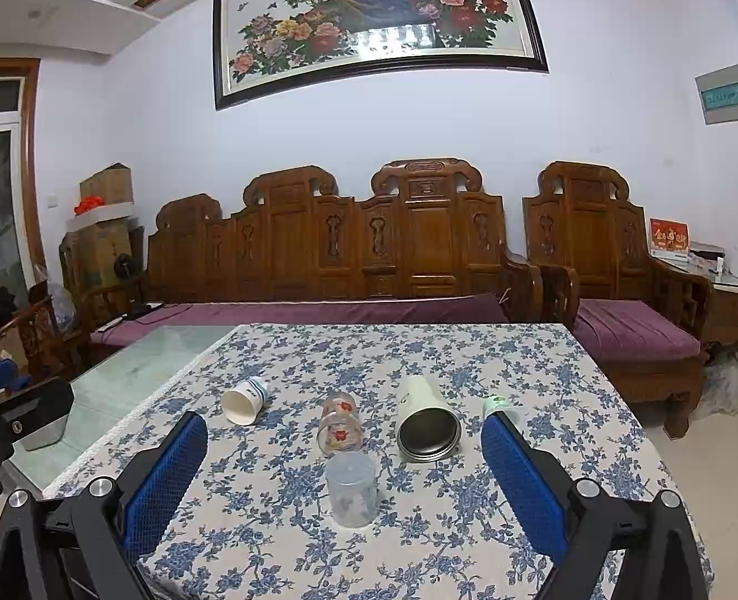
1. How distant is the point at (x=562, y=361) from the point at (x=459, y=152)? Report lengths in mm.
1158
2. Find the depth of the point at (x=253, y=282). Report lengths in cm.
175.2
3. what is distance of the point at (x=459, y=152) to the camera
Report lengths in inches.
58.1
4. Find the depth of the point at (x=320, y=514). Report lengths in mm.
358
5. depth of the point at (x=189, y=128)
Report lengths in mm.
1697
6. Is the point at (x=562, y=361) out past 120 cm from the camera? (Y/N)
N.
